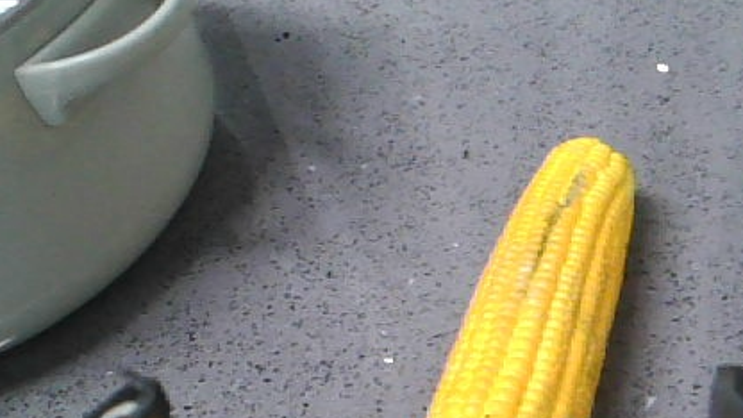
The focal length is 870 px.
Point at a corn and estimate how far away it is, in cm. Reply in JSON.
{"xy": [533, 329], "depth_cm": 27.5}
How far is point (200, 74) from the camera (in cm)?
38.1
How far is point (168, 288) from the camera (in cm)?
37.3
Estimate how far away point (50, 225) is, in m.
0.317
